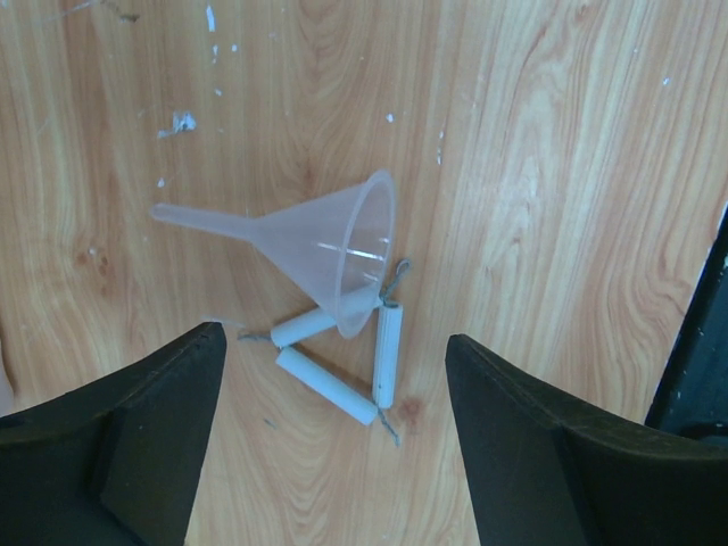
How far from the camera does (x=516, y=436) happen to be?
92mm

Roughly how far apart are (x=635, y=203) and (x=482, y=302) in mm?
74

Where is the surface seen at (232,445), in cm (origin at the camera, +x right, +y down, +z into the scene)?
(-7.3, 9.5, 26.7)

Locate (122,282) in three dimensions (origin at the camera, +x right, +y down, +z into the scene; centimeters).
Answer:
(-11.7, 0.5, 23.0)

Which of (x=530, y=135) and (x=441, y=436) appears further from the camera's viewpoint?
(x=441, y=436)

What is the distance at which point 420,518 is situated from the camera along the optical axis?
282mm

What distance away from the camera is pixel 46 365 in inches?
9.90

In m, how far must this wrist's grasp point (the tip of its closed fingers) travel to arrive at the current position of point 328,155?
0.088

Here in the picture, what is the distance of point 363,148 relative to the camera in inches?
7.95

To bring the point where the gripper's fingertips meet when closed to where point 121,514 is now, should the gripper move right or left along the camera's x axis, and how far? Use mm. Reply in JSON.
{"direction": "left", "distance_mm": 31}

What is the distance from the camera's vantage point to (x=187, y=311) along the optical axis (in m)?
0.235

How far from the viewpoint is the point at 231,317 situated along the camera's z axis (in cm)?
23.5

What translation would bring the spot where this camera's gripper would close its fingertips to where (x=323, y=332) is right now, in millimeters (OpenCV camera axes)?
(-10, 9, 87)

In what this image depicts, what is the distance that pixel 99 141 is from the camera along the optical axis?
0.204 m

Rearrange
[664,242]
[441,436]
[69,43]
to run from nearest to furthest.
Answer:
[69,43] → [664,242] → [441,436]

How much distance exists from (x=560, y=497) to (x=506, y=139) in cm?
15.4

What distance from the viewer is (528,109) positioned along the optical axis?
0.637ft

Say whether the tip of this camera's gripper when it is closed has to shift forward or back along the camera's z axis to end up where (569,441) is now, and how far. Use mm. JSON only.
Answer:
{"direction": "back", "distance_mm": 76}

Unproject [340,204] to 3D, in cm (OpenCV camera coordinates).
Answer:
(-1.0, -2.7, 19.5)

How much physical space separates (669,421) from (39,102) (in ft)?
1.068

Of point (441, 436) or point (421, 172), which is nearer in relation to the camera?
point (421, 172)

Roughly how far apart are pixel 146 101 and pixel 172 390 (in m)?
0.144

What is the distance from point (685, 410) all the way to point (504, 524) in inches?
7.67

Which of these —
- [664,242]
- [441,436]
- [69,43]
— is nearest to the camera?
[69,43]

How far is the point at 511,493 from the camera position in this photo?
9.5cm

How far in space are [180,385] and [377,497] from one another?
20.5cm

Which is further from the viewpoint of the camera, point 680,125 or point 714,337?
point 714,337
